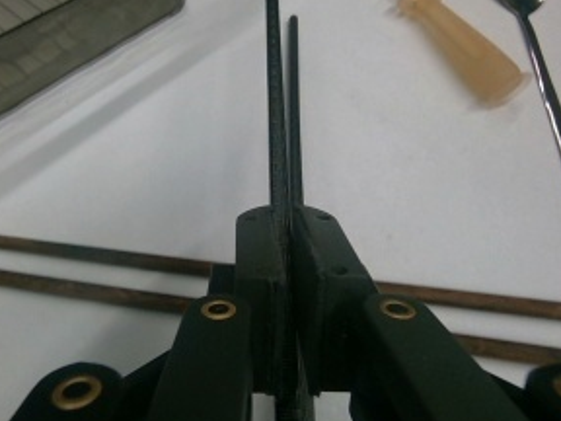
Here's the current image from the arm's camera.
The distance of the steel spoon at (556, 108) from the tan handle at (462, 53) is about 0.06m.
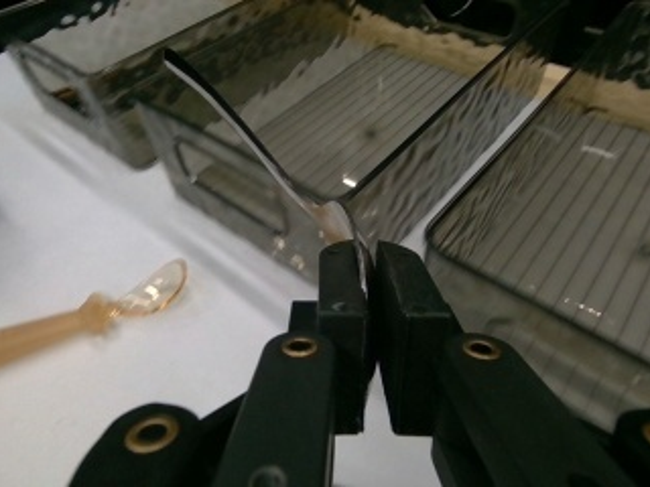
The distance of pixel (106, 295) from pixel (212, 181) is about 0.09m.
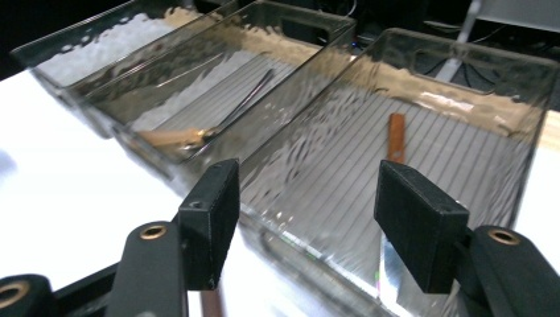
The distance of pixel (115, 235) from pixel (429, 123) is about 0.33m.
